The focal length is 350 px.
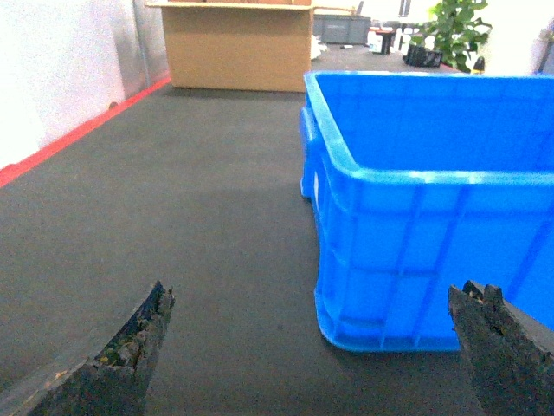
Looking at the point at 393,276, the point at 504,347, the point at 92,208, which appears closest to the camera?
the point at 504,347

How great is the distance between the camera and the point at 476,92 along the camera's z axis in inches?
19.35

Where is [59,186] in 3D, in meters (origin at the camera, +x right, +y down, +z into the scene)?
(-0.361, -0.047, 0.557)

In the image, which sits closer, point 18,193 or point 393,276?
point 393,276

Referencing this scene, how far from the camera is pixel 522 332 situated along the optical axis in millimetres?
78

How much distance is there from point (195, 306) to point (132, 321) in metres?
0.271

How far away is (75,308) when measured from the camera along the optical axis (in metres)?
0.339

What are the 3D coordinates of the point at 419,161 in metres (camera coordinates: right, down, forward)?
(0.210, -0.085, 0.545)

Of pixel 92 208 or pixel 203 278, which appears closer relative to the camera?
pixel 203 278

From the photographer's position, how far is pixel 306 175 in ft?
1.593

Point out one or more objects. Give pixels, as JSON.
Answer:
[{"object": "cardboard carton", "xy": [238, 48]}]

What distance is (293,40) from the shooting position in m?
1.060

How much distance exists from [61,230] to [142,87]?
871 mm

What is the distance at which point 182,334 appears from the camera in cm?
31.5

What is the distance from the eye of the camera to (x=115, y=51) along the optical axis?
0.986 meters

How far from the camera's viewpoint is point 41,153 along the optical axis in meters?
0.689

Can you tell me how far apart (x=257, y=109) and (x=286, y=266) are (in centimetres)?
67.7

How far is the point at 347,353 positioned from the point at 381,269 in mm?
95
